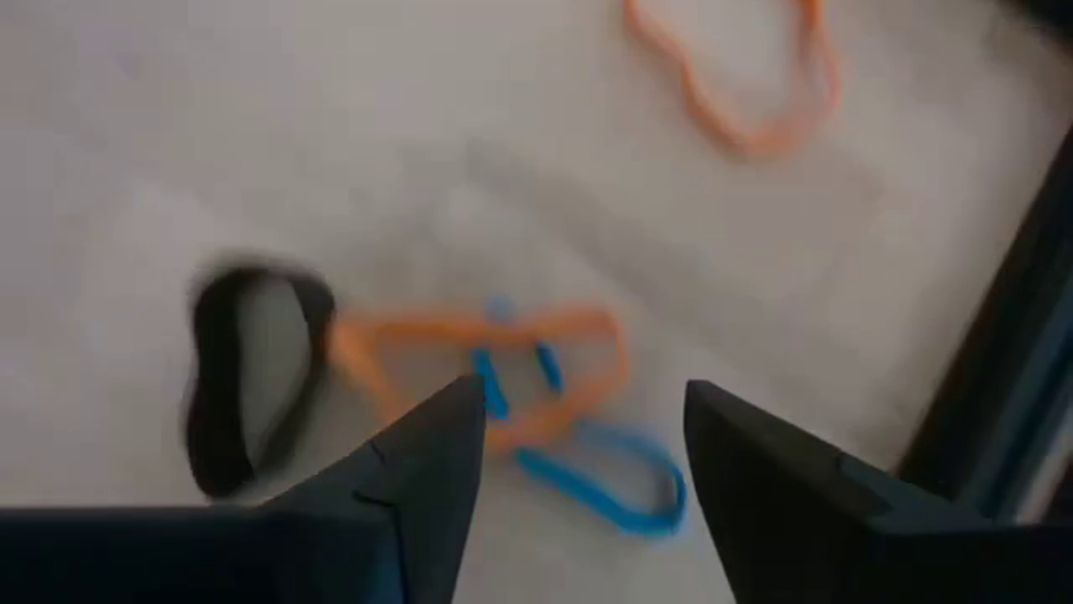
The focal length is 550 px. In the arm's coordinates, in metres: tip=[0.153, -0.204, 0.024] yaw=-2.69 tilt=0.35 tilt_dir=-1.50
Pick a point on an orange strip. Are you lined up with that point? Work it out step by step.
Orange strip: at (777, 136)
Going straight down, the gripper lands at: (563, 371)
Gap right in the image ~ 0.059 m
Gap up in the image ~ 0.062 m
Image right, in the arm's axes = (cos(yaw), sin(yaw)) = (cos(-2.69), sin(-2.69)) = (-0.900, -0.436)
Image up, in the arm's axes = (-sin(yaw), cos(yaw)) = (0.436, -0.900)
Move = gap right * image right + gap up * image up = 0.059 * (-0.900, -0.436) + 0.062 * (0.436, -0.900) = (-0.026, -0.082) m
Target = tip + move = (0.153, -0.204) + (-0.026, -0.082) = (0.127, -0.286) m
Distance to move = sqrt((-0.026)**2 + (-0.082)**2) = 0.086 m
Lined up (within 0.02 m)? 0.086 >= 0.02, so no
